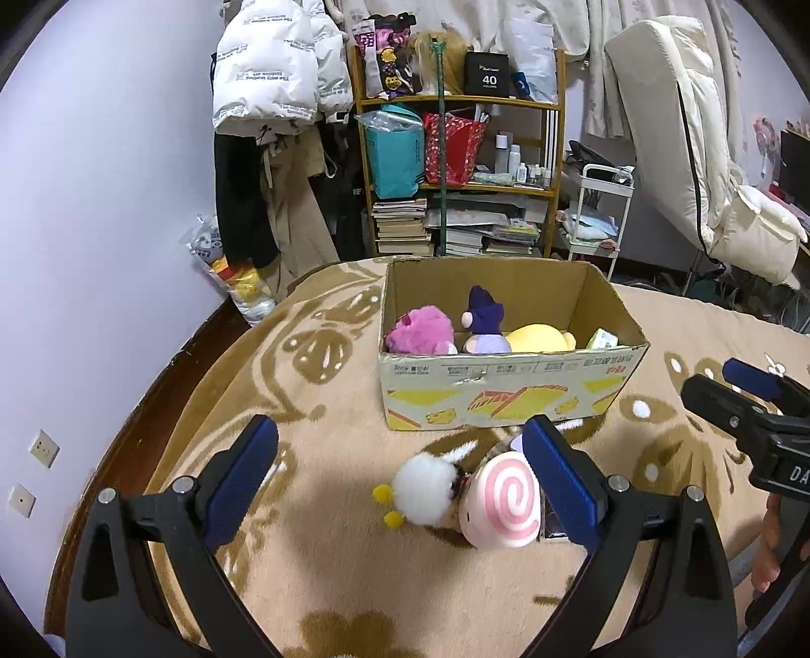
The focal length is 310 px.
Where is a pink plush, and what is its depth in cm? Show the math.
Location: (420, 331)
Edges: (389, 331), (453, 330)
Size in the image = √((453 − 389)² + (331 − 330)²) = 64 px
True size ≈ 5.0 cm
Depth = focal length × true size ÷ size in the image = 310 × 5.0 ÷ 64 = 24.2 cm
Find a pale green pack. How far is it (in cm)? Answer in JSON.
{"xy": [602, 340], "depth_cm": 26.9}
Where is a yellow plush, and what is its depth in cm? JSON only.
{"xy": [539, 338], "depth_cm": 31.5}
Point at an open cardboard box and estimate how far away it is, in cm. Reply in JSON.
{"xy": [506, 395], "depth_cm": 25.5}
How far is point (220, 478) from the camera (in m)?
0.068
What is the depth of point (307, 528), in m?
0.229
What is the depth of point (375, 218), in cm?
108.7
